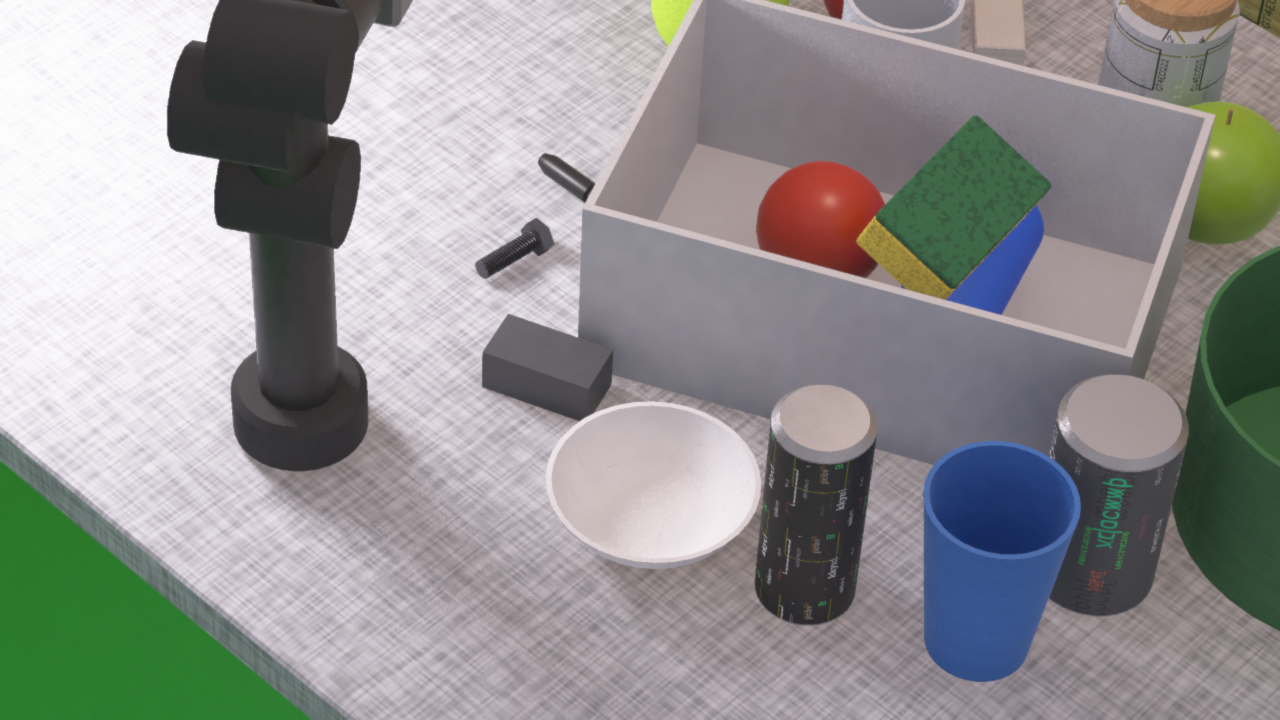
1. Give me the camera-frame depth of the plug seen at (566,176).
1.90 m
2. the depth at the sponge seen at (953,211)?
1.74 m
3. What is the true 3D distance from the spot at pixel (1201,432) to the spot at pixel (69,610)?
1.11 m
